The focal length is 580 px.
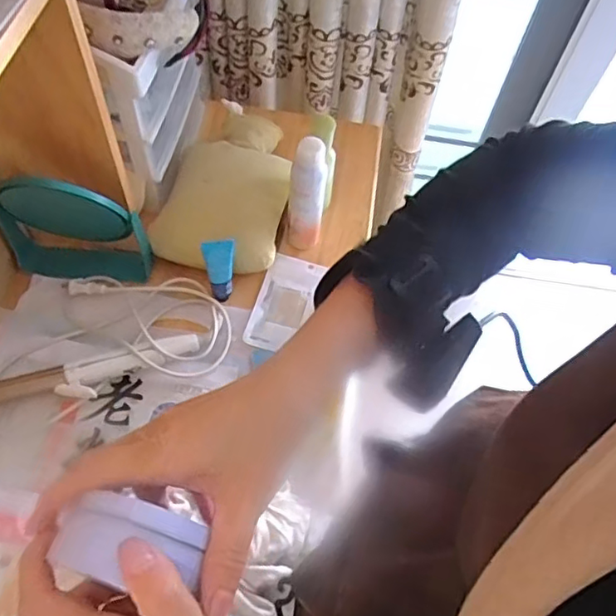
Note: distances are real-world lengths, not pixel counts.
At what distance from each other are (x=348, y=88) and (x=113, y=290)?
22.01 inches

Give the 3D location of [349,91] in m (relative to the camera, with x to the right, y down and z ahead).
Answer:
(0.072, -0.379, 1.017)

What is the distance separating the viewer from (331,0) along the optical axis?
0.89 metres

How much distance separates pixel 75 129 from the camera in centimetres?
60.5

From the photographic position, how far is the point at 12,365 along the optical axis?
0.68 meters

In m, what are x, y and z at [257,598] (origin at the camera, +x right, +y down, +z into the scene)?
(-0.045, 0.260, 0.519)

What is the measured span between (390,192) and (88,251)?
2.124 ft

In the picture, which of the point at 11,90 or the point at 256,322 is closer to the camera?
the point at 11,90

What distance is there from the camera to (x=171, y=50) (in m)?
0.65

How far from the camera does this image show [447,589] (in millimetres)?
287

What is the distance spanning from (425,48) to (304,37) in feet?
0.66

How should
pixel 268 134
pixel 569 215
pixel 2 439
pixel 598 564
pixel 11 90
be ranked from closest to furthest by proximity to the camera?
pixel 598 564
pixel 569 215
pixel 11 90
pixel 2 439
pixel 268 134

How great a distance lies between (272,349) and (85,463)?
1.443 ft

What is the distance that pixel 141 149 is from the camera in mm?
715

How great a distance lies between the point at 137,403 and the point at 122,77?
1.183 feet

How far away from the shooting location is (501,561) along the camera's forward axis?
0.19 meters

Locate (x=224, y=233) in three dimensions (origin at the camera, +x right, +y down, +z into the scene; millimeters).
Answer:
(-107, -95, 742)

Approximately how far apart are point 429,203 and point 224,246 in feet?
1.10

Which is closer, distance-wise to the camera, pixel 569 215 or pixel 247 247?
pixel 569 215

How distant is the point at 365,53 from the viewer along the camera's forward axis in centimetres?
95.6

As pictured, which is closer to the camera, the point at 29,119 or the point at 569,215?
the point at 569,215

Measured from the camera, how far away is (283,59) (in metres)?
1.03

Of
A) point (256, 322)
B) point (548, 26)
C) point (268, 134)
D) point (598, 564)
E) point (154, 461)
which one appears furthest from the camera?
point (548, 26)
